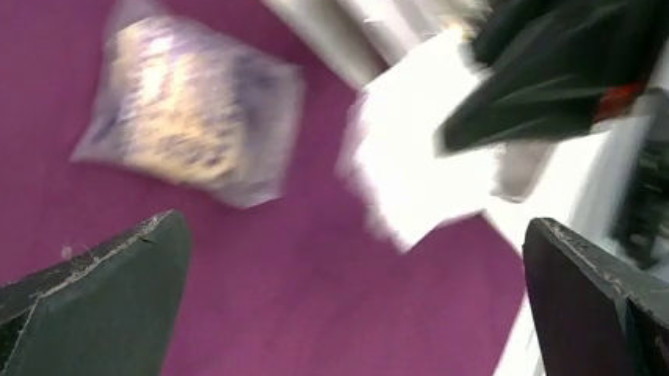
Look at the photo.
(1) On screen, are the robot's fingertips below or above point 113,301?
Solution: The robot's fingertips appear above point 113,301 in the picture.
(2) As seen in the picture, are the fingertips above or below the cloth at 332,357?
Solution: In the picture, the fingertips are above the cloth at 332,357.
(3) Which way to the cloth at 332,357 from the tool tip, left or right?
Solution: To center on the cloth at 332,357, the arm must translate left.
